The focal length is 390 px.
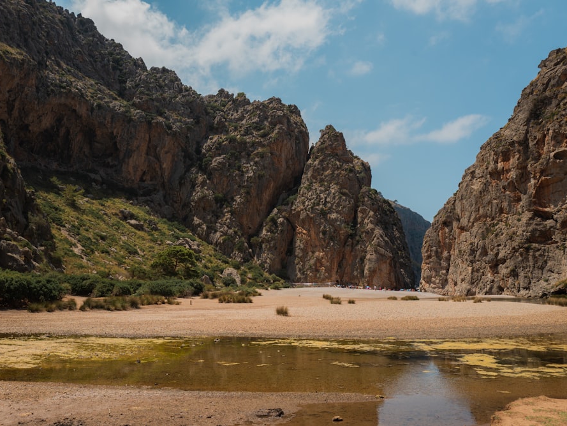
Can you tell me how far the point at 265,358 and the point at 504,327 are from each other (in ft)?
40.2

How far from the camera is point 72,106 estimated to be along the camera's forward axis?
3028 inches

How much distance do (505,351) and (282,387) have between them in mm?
7893

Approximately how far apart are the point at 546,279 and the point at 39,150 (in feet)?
278

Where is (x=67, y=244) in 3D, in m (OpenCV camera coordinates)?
(-27.76, 4.11, 50.07)

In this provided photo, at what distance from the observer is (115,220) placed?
68.4m

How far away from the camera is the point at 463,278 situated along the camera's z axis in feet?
192

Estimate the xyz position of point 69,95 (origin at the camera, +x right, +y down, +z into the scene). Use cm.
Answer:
(-4187, -2291, 7598)

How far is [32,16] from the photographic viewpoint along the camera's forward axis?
76584 millimetres

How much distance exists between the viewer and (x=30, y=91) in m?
69.6

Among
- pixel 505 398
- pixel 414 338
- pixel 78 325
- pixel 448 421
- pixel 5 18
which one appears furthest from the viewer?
pixel 5 18

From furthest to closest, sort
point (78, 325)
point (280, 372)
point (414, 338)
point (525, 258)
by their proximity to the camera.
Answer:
point (525, 258), point (78, 325), point (414, 338), point (280, 372)

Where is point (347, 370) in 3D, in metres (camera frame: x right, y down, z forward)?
(1.55, 3.82, 9.55)

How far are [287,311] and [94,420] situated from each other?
1719cm

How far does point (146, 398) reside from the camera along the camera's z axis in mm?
7261

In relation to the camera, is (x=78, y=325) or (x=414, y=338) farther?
(x=78, y=325)

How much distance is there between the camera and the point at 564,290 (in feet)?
128

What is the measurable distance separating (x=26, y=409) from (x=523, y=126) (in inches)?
2501

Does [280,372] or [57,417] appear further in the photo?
[280,372]

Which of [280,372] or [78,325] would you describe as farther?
[78,325]

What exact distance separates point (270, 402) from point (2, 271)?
2505 centimetres

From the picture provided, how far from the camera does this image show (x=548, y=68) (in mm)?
57525

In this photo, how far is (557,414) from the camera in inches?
237
